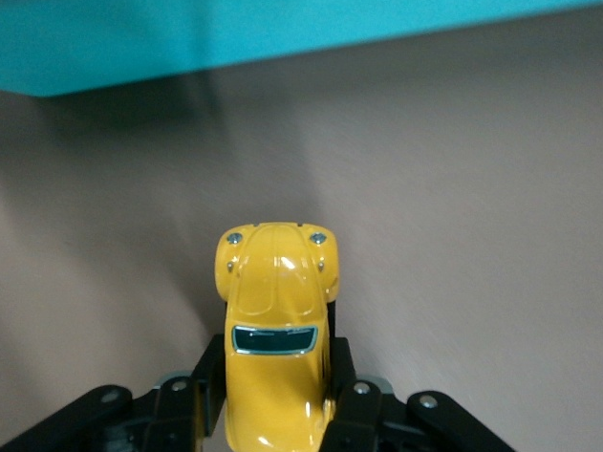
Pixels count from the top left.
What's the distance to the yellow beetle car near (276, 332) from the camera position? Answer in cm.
13.1 cm.
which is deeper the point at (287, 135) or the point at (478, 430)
The point at (287, 135).
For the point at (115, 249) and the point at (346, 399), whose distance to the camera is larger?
The point at (115, 249).
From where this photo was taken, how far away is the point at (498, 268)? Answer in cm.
17.8 cm.
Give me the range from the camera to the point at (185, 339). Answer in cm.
17.7 cm.
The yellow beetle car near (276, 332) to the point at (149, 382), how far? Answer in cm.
9.0 cm.
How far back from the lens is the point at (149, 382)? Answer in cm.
18.0 cm.
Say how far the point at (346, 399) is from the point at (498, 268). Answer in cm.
11.1 cm.
